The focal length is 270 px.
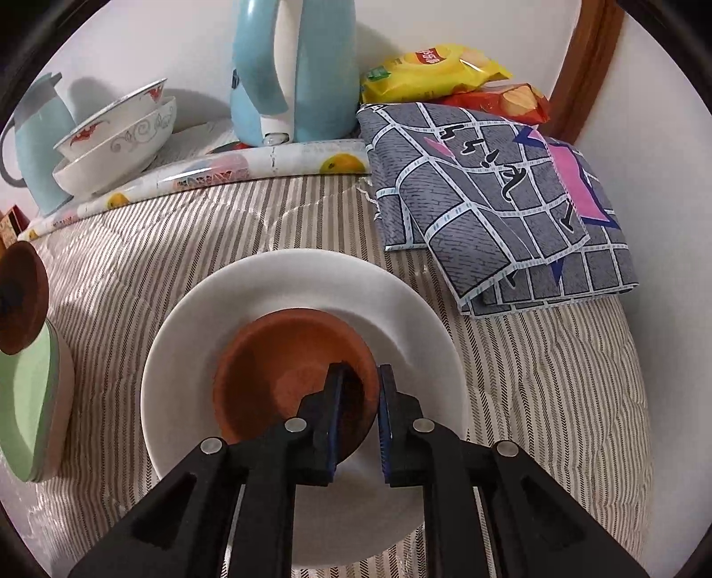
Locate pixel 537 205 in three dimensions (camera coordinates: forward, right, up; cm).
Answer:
(18.8, 15.0, 8.3)

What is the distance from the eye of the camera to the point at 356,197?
0.219 m

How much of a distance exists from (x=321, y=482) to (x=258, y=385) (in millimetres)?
64

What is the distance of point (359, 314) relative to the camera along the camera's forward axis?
12.0cm

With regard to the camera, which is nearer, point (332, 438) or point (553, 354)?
point (332, 438)

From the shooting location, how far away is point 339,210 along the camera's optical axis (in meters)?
0.210

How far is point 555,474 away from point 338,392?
16.3cm

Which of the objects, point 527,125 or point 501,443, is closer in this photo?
point 501,443

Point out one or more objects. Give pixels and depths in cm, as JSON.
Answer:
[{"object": "folded grey grid-patterned cloth", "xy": [490, 200], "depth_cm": 16.8}, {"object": "yellow snack bag", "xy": [427, 71], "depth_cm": 21.6}]

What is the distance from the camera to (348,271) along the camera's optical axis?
4.43 inches

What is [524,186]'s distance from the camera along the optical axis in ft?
0.617

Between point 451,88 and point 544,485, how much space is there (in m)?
0.337

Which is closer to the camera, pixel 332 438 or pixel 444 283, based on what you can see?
pixel 332 438

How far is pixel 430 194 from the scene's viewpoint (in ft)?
0.478

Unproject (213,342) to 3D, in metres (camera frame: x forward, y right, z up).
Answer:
(0.105, -0.064, -0.017)

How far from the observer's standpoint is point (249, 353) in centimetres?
11.1

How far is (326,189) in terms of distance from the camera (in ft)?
0.727

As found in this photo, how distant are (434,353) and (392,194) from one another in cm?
12.3
